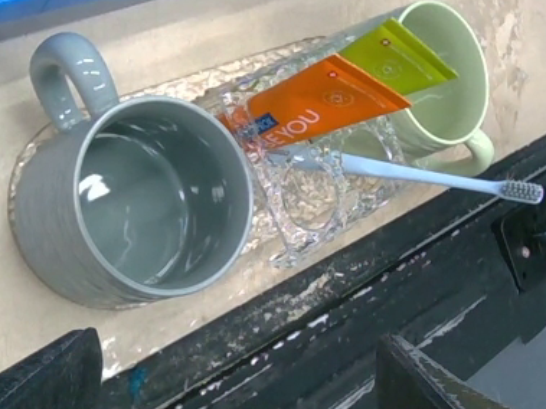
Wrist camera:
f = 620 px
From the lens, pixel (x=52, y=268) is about 301 millimeters away.
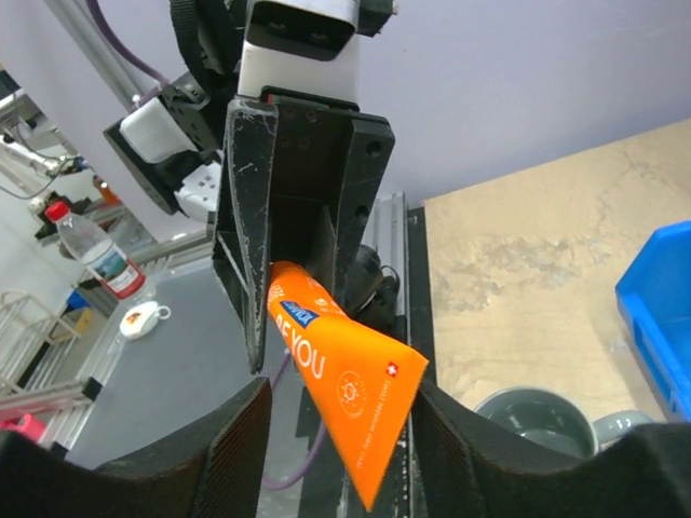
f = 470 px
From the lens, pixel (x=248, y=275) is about 220 millimeters away.
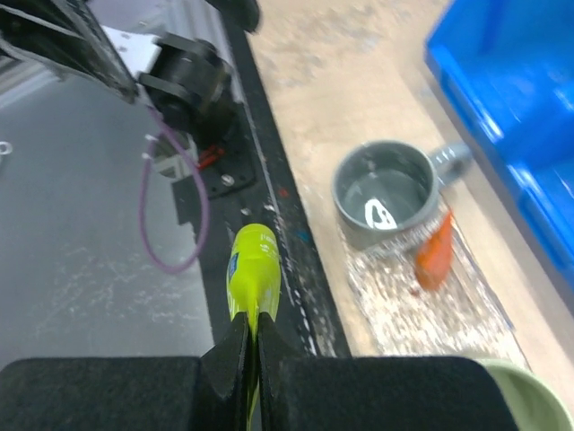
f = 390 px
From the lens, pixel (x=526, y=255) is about 387 millimeters away.
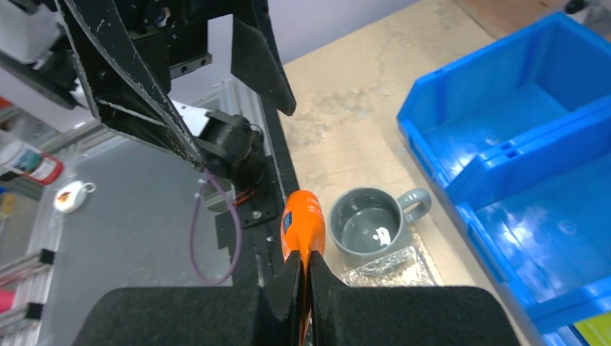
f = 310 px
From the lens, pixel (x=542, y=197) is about 404 millimeters away.
